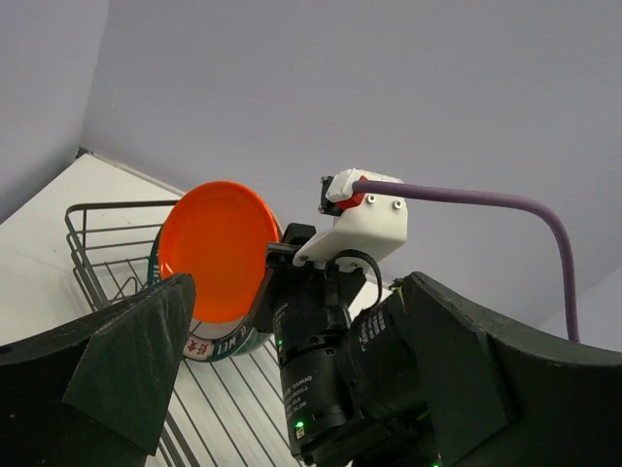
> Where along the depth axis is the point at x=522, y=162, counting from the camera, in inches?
29.6
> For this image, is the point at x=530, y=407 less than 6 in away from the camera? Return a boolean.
true
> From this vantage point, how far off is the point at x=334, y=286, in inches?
10.3
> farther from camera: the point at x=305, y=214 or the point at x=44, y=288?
point at x=305, y=214
